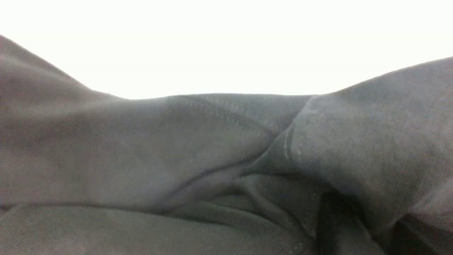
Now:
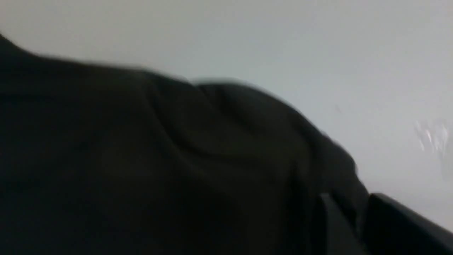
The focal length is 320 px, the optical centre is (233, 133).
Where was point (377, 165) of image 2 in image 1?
out of view
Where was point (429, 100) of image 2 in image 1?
out of view
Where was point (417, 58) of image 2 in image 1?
out of view
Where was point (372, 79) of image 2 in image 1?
out of view
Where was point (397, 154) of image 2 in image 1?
out of view
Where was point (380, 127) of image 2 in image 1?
out of view
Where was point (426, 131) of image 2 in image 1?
out of view
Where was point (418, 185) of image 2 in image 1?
out of view
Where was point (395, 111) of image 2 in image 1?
out of view
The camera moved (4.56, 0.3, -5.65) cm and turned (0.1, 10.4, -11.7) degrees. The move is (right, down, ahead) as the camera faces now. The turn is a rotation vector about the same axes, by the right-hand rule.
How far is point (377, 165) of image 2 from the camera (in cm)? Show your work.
Same point in image 1: out of view, so can't triangulate
Estimated depth ≈ 22.3 cm
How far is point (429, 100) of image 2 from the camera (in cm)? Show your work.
Same point in image 1: out of view, so can't triangulate
Estimated depth ≈ 22.4 cm
